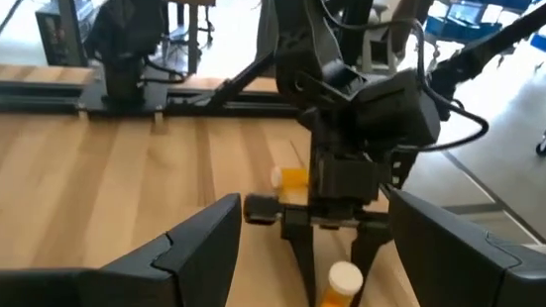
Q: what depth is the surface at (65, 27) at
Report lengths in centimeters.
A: about 156.7 centimeters
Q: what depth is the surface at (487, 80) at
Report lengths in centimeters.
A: about 386.0 centimeters
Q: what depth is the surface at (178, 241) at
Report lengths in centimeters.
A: about 7.1 centimeters
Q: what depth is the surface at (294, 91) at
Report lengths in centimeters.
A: about 31.9 centimeters
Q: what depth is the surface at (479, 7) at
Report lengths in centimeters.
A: about 351.8 centimeters
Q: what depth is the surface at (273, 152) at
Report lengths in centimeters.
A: about 49.4 centimeters
